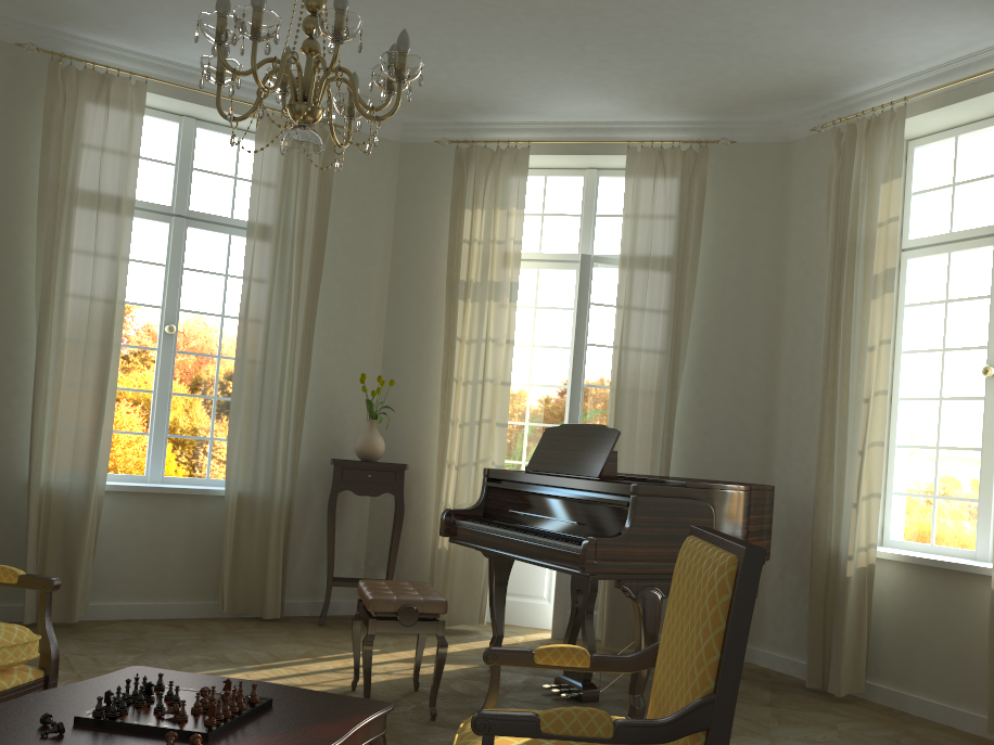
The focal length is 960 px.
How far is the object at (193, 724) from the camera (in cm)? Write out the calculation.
Endpoints: (73, 723), (271, 707)
Physical size ≈ 52.7 cm
Size in pixels = sqrt((271 - 73)^2 + (723 - 707)^2) = 199 px
Distance from the camera = focal length * physical size / size in pixels = 960 * 52.7 / 199 = 254.2 cm
